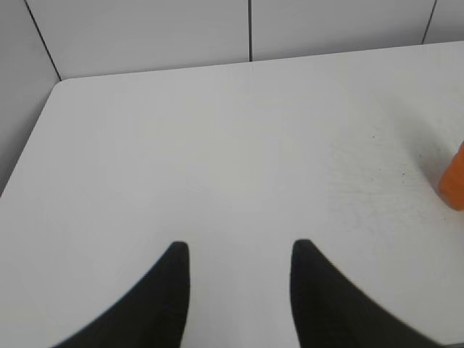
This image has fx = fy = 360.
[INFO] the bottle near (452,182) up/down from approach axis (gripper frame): 103 millimeters down
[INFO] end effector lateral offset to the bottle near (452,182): 262 millimeters right
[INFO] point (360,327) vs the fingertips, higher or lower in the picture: lower
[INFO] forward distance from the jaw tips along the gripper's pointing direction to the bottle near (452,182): 300 millimeters
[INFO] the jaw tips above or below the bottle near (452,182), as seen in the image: below
